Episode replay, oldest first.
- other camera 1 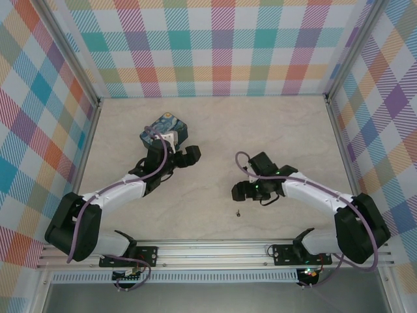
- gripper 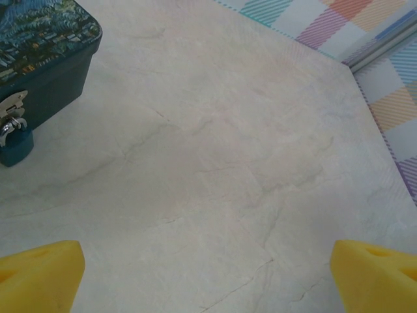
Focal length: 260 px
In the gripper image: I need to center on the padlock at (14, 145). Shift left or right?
left
